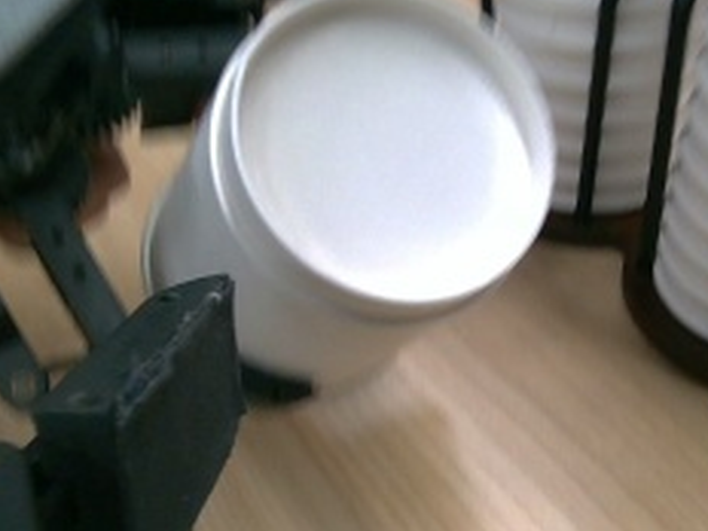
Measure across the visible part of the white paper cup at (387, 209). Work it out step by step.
Physical span ≈ 7.2 cm
Opposite edges: (227, 80), (486, 289)
Span in the image = √((486 − 227)² + (289 − 80)²) = 333 px
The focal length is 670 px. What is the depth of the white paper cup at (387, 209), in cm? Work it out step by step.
Depth = focal length × physical span ÷ span in the image = 670 × 7.2 ÷ 333 = 14.5 cm
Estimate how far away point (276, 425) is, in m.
0.247
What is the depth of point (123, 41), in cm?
17.5
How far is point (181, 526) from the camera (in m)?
0.075
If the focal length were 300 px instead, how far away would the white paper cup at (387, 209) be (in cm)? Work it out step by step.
Depth = focal length × physical span ÷ span in the image = 300 × 7.2 ÷ 333 = 6.5 cm
